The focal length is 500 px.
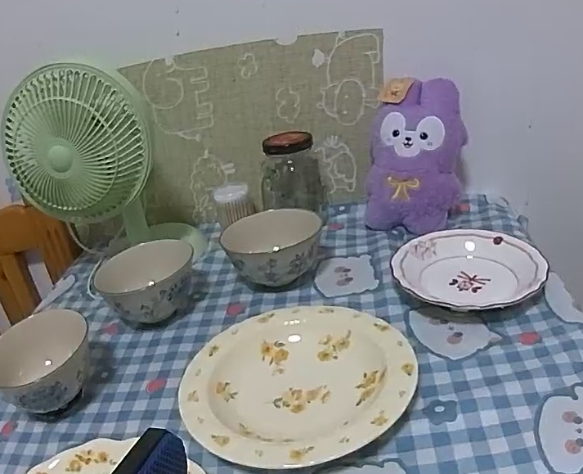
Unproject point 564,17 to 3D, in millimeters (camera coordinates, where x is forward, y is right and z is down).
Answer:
(643, 399, -354)

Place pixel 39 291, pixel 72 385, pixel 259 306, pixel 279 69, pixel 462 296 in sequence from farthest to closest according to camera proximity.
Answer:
pixel 39 291 > pixel 279 69 > pixel 259 306 > pixel 462 296 > pixel 72 385

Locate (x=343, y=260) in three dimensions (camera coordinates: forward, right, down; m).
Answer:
(0.653, 0.068, 0.031)

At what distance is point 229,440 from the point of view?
1.176 ft

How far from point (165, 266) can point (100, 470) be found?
30.0 cm

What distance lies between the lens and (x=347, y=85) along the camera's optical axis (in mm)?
733

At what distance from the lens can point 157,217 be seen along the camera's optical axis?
0.848 metres

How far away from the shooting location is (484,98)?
28.25 inches

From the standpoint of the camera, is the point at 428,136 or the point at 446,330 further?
the point at 428,136

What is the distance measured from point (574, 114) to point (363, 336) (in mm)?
546

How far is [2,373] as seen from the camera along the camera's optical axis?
45.2 cm

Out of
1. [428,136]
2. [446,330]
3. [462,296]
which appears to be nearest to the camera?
[446,330]

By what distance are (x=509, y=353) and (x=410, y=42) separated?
0.479m

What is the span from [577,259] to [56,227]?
942mm

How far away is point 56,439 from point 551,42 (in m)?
0.834

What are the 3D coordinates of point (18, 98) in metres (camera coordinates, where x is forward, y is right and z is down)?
(0.552, -0.349, -0.177)

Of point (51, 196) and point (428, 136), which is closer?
point (51, 196)

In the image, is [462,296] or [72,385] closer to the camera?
[72,385]

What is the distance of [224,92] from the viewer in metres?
0.751

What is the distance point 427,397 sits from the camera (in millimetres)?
404

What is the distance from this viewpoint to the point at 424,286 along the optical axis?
554mm

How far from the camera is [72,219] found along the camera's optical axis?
0.644 m

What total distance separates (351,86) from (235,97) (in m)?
0.176
